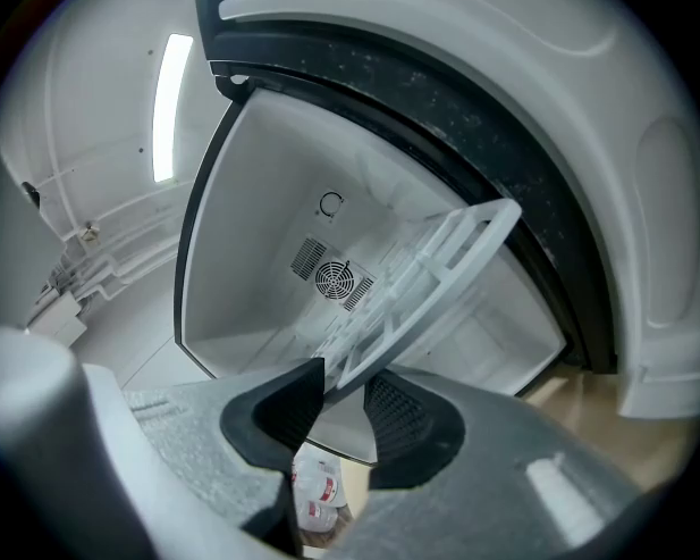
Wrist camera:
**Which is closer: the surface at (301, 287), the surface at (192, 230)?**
the surface at (192, 230)

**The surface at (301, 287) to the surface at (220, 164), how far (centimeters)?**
28.6 cm

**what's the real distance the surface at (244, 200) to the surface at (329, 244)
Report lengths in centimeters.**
18.3 cm

